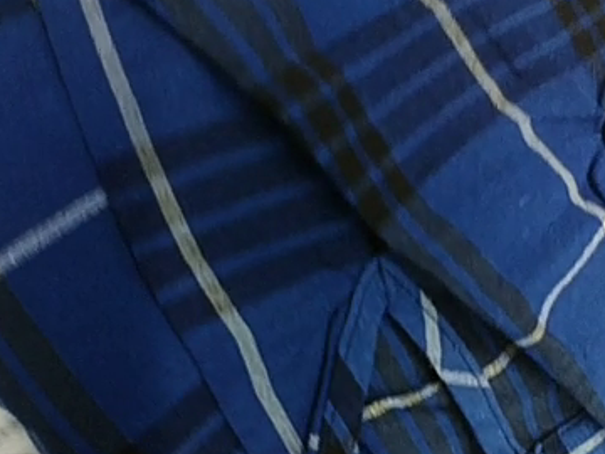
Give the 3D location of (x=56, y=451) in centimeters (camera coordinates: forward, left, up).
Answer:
(10.6, 5.3, -4.6)

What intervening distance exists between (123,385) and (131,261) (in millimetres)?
25

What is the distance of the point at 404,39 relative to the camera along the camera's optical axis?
0.12 metres

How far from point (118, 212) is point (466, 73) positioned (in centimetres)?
8.5

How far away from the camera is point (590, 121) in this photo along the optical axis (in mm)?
137

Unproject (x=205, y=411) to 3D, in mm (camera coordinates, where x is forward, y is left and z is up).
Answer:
(112, 21, -38)

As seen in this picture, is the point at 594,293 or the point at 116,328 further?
the point at 594,293

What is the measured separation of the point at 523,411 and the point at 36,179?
125 mm

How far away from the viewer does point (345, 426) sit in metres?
0.12

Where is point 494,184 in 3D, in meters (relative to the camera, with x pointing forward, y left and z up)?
(0.127, -0.045, 0.010)

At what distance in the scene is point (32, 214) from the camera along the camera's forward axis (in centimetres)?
10.1

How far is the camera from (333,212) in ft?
0.39

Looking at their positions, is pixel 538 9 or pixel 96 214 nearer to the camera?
pixel 96 214

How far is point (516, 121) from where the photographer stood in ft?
0.43

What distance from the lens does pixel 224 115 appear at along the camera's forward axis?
0.373ft

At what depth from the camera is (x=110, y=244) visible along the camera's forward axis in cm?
10.6

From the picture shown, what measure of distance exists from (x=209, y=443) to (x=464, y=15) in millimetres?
115

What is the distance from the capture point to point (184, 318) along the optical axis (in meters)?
0.11

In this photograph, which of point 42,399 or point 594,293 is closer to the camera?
point 42,399

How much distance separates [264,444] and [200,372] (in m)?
0.02

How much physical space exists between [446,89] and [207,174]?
0.06 metres
